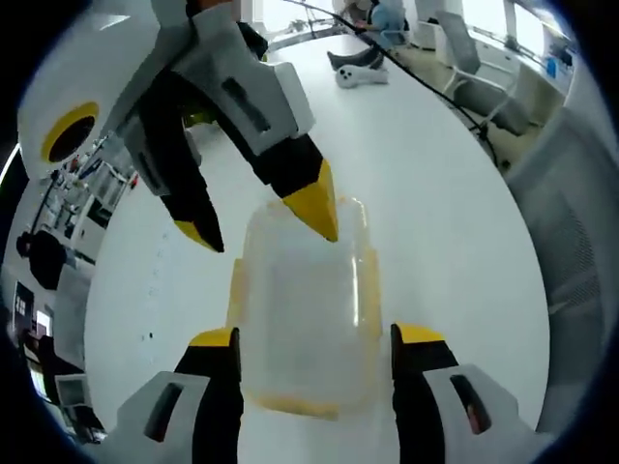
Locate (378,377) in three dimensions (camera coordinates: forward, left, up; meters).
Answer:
(0.152, -0.061, -0.137)

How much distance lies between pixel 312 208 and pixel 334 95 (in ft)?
1.48

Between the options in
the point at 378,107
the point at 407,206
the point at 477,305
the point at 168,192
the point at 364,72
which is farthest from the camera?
the point at 364,72

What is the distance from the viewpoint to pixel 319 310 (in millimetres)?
200

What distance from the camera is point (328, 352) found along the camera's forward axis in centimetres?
17.7

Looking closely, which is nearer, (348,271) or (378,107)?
(348,271)

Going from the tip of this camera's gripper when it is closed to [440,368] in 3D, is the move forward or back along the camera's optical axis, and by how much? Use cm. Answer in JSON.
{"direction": "back", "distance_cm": 6.9}

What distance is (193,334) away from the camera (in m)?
0.22

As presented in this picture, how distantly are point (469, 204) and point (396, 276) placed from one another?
142 millimetres

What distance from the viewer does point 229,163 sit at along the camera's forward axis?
1.223ft

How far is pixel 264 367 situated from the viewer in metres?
0.18

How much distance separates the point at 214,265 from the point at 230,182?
158 millimetres

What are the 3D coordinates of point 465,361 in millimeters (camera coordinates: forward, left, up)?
(132, -151, -128)

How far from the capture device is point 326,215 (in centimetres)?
10.2

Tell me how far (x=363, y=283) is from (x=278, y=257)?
0.10m

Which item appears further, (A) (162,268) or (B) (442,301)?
(A) (162,268)

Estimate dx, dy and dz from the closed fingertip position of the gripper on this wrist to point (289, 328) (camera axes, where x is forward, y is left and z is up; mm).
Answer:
(73, 23, -49)

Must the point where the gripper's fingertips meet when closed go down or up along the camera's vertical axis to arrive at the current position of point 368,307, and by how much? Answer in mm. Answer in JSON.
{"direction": "down", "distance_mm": 24}

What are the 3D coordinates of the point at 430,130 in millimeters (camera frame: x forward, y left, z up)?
(282, -201, 176)

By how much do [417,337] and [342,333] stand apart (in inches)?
4.42

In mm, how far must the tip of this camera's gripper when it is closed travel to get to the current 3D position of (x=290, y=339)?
92

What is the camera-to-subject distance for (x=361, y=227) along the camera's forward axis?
0.23 m

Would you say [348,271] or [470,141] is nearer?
[348,271]

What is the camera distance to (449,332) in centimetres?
15.4

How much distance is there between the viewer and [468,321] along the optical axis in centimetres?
15.1

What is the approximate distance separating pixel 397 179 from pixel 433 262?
12.1 cm

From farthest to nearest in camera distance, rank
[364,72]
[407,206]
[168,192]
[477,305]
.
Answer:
[364,72] → [407,206] → [477,305] → [168,192]
